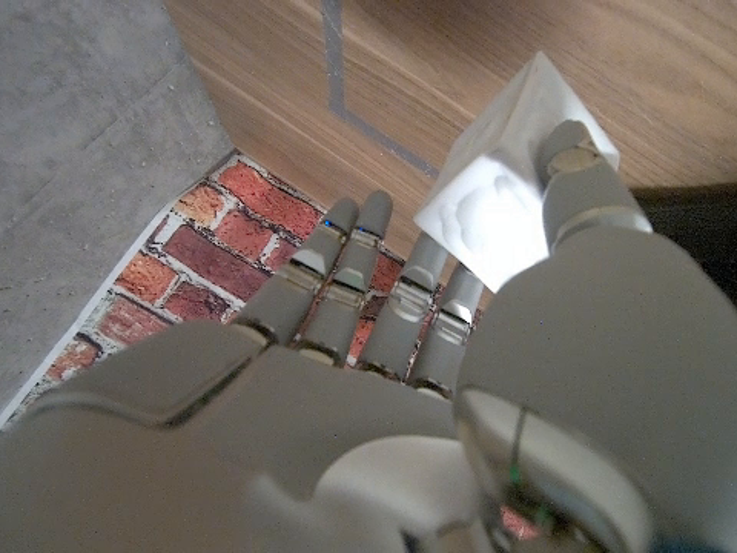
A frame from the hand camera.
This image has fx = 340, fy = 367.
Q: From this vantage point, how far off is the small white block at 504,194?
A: 4.3 in
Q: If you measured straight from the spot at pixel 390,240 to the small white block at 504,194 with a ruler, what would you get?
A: 18.3 in
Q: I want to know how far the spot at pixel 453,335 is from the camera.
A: 5.4 in
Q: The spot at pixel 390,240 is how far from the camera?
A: 22.5 in
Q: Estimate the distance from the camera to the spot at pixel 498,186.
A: 4.2 in
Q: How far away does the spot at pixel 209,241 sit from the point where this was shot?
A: 24.4 in
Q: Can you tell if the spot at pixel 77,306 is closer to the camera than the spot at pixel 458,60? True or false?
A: false
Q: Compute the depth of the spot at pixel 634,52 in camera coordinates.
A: 6.9 in
